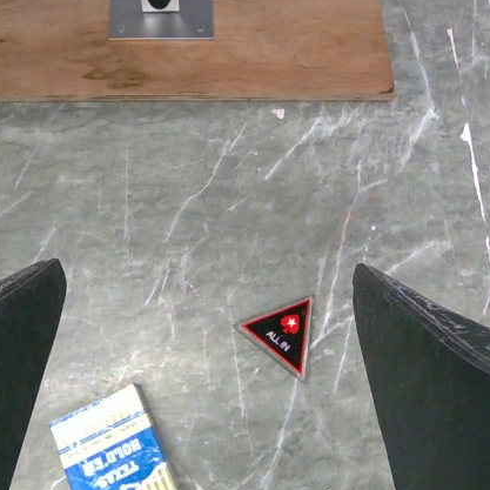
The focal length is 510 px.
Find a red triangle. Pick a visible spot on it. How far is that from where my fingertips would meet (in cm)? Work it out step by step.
Where the fingertips would meet: pixel (205, 274), depth ≈ 14.9 cm
Red triangle: pixel (277, 329), depth ≈ 39.8 cm
Forward = object depth - fingertip depth = 39.8 - 14.9 = 24.9 cm
Right of the fingertips ≈ 4.6 cm
Down from the fingertips ≈ 7.2 cm
Distance = √(forward² + right² + down²) = √(24.9² + 4.6² + 7.2²) = 26.3 cm
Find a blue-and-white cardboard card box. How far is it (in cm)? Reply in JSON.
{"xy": [105, 435], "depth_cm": 35.4}
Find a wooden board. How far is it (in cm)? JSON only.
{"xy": [18, 46], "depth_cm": 47.2}
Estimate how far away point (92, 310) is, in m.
0.403
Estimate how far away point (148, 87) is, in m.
0.465
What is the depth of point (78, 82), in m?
0.463
